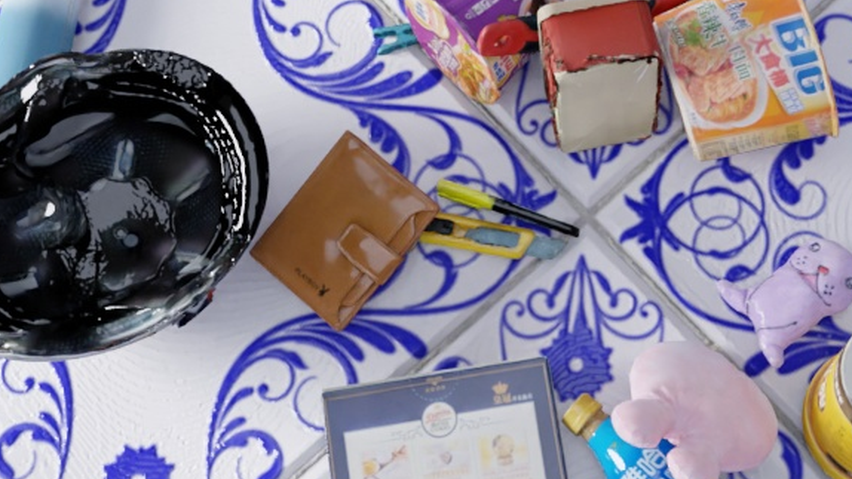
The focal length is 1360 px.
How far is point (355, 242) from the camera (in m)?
1.085
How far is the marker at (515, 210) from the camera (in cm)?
111.2
